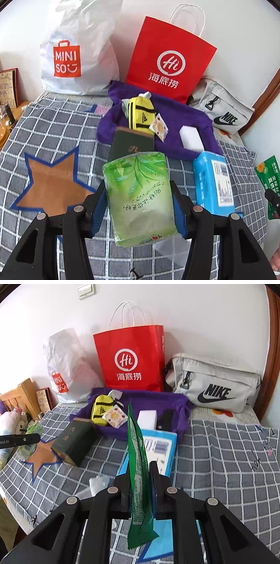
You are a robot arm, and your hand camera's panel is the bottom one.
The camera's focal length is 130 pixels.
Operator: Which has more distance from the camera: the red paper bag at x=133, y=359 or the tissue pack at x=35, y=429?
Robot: That's the red paper bag.
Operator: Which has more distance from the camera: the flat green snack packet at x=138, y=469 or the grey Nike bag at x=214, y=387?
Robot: That's the grey Nike bag.
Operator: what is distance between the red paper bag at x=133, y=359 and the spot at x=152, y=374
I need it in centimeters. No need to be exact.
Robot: 9 centimeters
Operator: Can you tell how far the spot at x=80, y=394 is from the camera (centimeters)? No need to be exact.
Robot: It's about 50 centimeters away.
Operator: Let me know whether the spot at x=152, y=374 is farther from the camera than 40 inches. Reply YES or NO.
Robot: NO
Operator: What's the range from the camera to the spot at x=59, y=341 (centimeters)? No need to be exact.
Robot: The depth is 34 centimeters.
